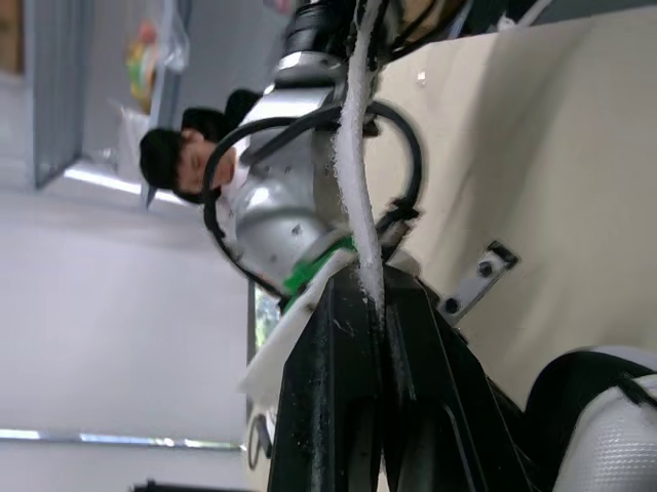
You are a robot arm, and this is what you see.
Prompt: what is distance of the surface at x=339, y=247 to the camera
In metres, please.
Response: 0.186

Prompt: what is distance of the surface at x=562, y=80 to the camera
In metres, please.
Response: 0.216

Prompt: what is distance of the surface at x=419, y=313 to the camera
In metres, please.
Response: 0.070

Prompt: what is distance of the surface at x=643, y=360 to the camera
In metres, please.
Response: 0.144

